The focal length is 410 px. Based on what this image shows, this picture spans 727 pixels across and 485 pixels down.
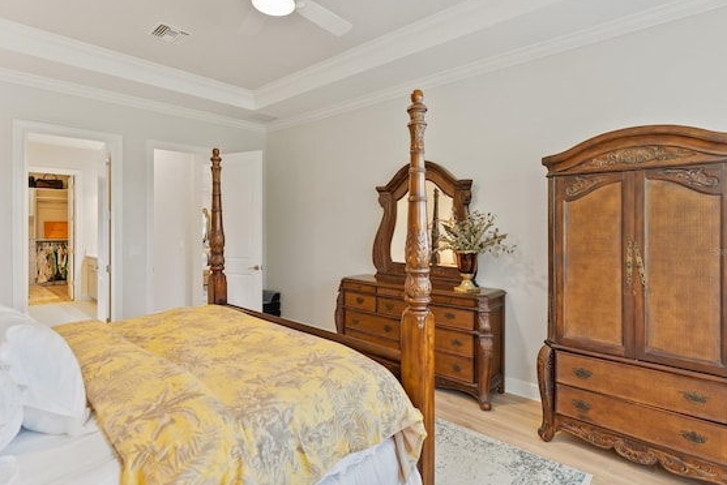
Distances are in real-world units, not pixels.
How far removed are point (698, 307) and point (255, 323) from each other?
2.22m

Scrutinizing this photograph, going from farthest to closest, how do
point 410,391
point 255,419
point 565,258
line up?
point 565,258, point 410,391, point 255,419

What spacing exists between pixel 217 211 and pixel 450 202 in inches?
75.5

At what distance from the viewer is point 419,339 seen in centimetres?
163

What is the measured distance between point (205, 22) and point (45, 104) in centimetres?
182

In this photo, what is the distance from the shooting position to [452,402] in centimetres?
317

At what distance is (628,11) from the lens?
8.81 ft

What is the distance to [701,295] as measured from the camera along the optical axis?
2.13 metres

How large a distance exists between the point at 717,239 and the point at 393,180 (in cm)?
238

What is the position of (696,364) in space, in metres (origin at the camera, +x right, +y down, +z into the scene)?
(1.64, 0.60, 2.12)

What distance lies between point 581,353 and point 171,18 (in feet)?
11.5

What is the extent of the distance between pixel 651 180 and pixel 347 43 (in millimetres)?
2368

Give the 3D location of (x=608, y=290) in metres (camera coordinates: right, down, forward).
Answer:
(1.38, 0.27, 2.41)

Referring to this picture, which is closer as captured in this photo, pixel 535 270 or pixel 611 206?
pixel 611 206

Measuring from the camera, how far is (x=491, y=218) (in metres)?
3.42

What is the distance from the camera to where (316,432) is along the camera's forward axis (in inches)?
51.3

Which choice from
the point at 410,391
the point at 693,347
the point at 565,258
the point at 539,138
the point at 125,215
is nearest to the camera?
the point at 410,391

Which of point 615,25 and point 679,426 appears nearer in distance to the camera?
point 679,426

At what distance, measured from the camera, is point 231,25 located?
3.05m

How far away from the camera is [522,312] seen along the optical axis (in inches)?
129

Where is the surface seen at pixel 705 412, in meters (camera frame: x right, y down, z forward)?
(1.67, 0.83, 2.10)

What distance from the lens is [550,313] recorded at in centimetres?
264

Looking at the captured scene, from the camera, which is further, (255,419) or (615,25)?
(615,25)
